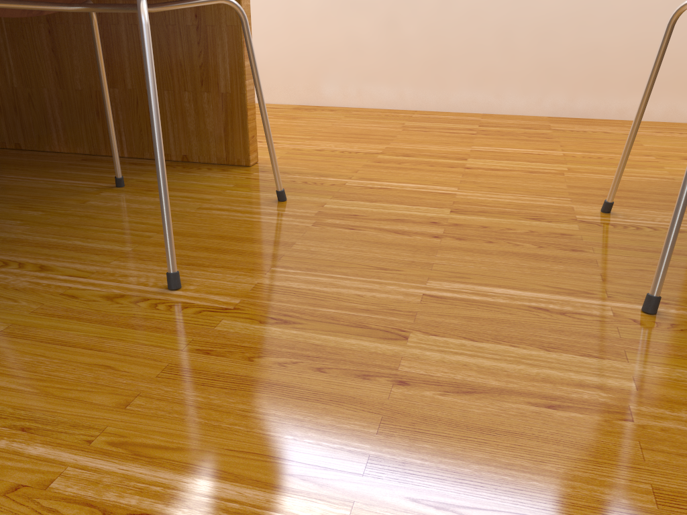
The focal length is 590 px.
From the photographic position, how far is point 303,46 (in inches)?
87.2

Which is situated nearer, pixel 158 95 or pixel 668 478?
pixel 668 478

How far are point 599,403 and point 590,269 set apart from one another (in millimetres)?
338

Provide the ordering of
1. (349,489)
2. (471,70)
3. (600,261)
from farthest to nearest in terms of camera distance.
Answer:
(471,70) > (600,261) > (349,489)

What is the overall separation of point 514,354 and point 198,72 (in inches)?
40.1

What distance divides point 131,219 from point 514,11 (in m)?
1.53

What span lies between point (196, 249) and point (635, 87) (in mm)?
1690

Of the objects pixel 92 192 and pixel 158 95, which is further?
pixel 158 95

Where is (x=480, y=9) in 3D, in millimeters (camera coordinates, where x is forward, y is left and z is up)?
(2015, -462, 842)

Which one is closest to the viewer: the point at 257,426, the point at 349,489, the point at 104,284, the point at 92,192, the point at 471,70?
the point at 349,489

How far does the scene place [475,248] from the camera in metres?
0.94

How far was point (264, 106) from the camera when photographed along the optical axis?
1.07m

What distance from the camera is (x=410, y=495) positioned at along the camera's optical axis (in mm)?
461

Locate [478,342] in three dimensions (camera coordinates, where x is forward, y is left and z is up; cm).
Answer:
(67, -15, -10)

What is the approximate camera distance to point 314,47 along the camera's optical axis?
2207mm

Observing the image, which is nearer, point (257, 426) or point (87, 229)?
point (257, 426)

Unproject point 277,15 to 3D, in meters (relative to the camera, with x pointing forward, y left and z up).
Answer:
(2.20, 0.24, 0.89)

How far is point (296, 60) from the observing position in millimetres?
2242

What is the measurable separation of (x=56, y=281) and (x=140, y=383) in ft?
1.01

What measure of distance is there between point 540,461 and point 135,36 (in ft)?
4.16

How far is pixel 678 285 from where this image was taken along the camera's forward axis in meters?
0.81

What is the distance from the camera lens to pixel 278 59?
89.0 inches

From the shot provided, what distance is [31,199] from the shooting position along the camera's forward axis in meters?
1.16
